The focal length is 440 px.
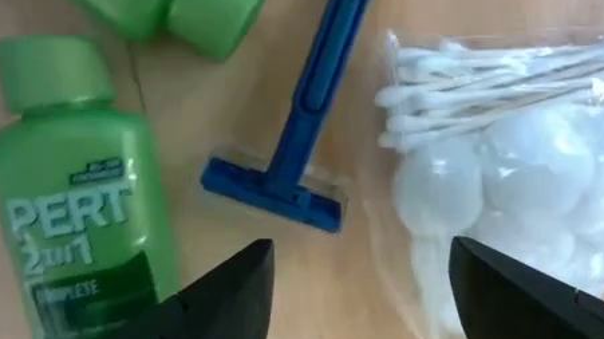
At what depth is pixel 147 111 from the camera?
12.3cm

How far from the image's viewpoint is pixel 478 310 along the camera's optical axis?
0.285 feet

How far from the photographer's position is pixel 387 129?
12.2 centimetres

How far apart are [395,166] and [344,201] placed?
19 mm

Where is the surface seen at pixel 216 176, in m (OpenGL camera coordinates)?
(-0.023, -0.002, -0.119)

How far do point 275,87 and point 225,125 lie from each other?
18mm

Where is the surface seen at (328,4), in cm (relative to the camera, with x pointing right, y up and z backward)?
(0.7, 4.4, -11.8)

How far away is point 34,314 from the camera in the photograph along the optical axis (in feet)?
0.330

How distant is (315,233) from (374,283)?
0.025 meters

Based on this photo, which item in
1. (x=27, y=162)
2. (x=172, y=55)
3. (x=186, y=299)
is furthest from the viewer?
(x=172, y=55)

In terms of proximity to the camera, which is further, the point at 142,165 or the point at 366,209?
the point at 366,209

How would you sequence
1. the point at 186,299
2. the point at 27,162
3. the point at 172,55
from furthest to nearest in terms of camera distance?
the point at 172,55 → the point at 27,162 → the point at 186,299

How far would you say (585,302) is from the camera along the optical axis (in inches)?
2.63

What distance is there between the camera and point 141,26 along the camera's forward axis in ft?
0.340

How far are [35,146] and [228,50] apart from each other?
4.8cm

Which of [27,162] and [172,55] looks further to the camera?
[172,55]

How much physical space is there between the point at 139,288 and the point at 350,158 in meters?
0.067

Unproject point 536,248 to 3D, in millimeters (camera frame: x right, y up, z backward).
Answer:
(66, -22, -117)

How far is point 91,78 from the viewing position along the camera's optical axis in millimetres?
103

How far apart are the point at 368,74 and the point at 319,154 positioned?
0.091ft

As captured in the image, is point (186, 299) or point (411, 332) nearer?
point (186, 299)

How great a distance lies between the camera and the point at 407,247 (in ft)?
0.444

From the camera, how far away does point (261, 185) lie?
12.1 centimetres
